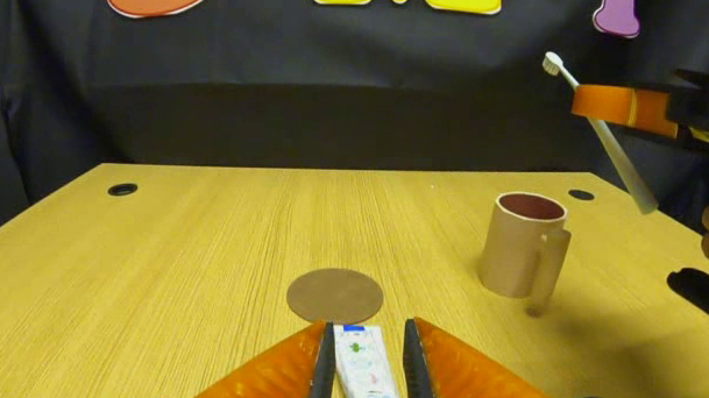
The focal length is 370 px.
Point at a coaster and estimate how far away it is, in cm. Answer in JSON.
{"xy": [332, 296], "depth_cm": 32.4}
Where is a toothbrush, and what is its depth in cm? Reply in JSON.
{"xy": [642, 199], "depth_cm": 18.4}
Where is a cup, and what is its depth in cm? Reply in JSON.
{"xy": [529, 237], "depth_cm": 29.9}
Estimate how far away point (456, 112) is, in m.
0.65
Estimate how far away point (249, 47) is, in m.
0.57
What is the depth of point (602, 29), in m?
0.60
